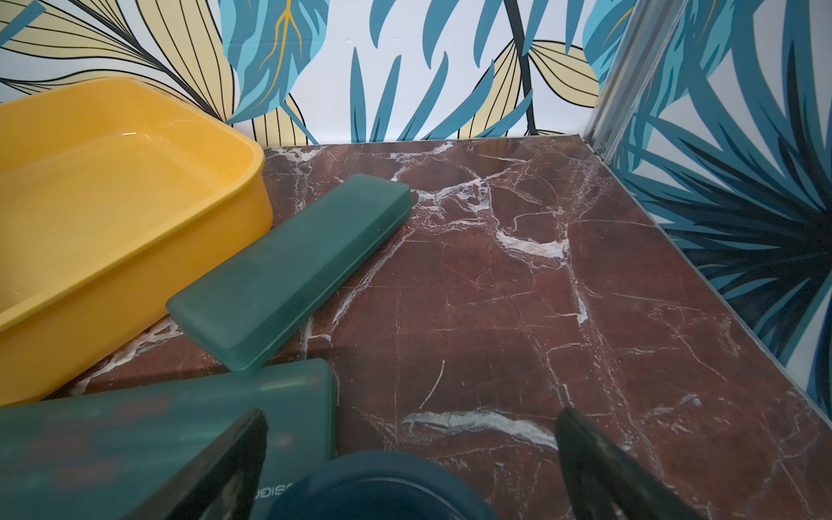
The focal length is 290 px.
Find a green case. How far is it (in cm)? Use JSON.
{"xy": [247, 306], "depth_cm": 17.2}
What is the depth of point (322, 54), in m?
0.36
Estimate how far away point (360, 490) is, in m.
0.10
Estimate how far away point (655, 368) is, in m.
0.20
